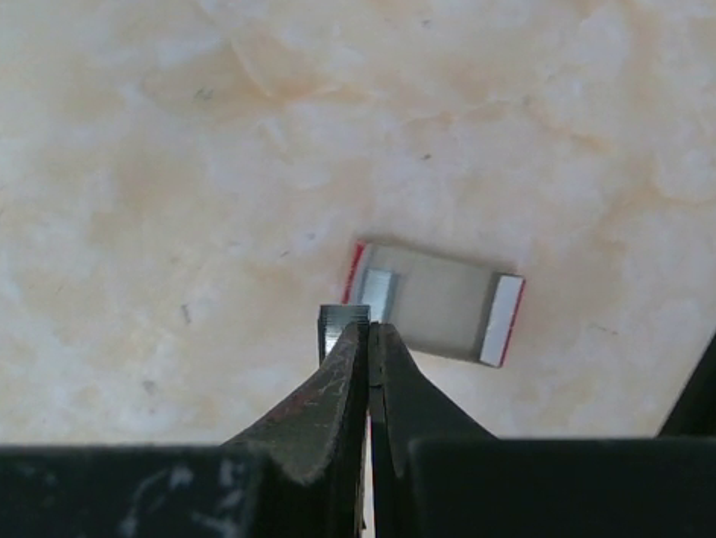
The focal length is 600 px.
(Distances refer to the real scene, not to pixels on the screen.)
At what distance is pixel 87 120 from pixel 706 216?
0.251 metres

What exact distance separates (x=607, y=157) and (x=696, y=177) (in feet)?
0.138

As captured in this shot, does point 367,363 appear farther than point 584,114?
No

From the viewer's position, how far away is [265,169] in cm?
22.8

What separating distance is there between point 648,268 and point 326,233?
0.448ft

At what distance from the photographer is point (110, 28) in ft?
0.712

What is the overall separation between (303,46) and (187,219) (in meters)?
0.079

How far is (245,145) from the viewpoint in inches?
8.90

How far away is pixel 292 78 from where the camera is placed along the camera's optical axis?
225 millimetres

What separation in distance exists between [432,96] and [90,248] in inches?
5.58

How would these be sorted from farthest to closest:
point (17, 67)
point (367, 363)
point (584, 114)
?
point (584, 114) > point (17, 67) > point (367, 363)

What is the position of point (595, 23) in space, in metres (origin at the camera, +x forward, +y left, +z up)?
(0.233, -0.096, 0.100)

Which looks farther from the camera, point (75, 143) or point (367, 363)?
point (75, 143)

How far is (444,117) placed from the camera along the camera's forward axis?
0.231m

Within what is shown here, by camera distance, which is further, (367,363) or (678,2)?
(678,2)

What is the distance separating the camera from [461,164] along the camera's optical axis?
0.234m

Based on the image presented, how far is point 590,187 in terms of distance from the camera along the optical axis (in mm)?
240

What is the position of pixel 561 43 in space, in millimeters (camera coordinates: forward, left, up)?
(233, -82, 91)

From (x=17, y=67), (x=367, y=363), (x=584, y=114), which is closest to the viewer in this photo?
(x=367, y=363)

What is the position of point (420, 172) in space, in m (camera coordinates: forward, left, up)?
(0.233, -0.025, 0.038)

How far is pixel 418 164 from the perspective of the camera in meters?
0.233

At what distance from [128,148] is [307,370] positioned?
0.108 meters

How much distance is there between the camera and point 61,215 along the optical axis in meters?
0.223
